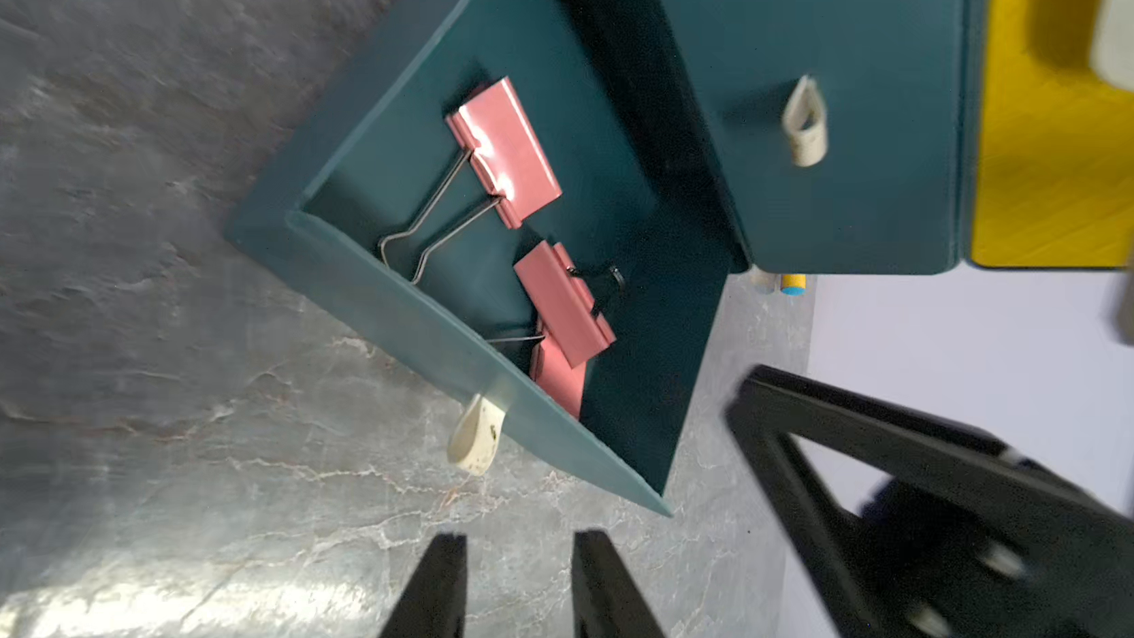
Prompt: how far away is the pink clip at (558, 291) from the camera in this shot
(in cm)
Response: ~20.1 cm

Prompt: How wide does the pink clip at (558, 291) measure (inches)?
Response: ~1.0 in

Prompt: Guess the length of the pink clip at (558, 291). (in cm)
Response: ~5.2 cm

